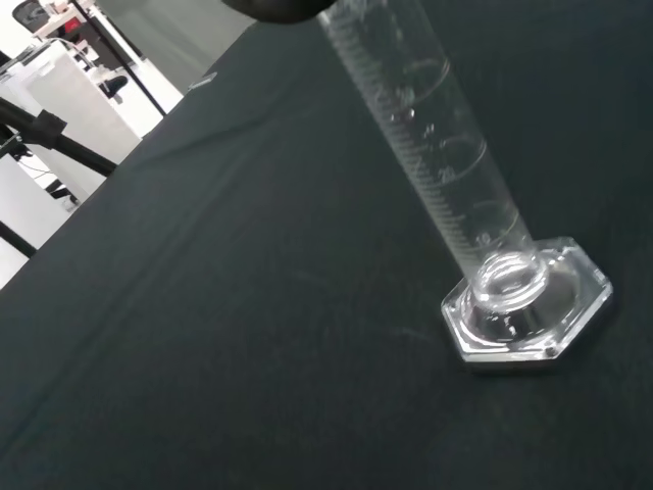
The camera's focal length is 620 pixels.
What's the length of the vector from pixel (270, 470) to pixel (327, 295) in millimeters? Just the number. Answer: 95
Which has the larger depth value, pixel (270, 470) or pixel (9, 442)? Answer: pixel (9, 442)
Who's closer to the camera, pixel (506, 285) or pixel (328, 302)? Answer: pixel (506, 285)
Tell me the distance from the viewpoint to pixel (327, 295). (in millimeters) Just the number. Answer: 316
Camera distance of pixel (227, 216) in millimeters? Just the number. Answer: 454
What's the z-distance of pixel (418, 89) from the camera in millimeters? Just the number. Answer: 181
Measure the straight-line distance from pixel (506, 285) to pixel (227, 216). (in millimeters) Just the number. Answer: 271
